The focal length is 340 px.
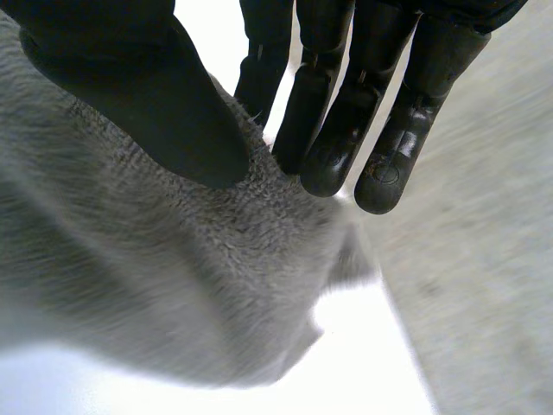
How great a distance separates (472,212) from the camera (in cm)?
54.6

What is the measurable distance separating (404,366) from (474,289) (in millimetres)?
164

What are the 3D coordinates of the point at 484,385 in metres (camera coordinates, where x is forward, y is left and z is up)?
(0.512, -0.320, -0.274)

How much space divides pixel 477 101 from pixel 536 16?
0.147 m

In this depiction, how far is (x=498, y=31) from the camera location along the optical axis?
1.816ft

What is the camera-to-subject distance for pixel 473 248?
0.540 metres

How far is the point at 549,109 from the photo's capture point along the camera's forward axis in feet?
1.667

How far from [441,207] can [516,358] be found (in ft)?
0.800

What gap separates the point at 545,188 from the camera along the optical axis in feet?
1.639

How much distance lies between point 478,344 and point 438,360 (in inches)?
2.60

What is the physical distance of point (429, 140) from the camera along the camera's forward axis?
59.1 centimetres

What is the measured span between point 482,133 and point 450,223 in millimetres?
155

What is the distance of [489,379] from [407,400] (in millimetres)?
131

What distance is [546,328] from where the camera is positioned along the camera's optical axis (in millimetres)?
481

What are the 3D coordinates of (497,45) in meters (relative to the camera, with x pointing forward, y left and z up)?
(0.553, -0.368, 0.261)

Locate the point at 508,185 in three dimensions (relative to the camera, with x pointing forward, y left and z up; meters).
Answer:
(0.524, -0.365, 0.030)

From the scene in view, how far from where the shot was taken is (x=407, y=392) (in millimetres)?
509

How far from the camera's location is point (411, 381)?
0.530 metres
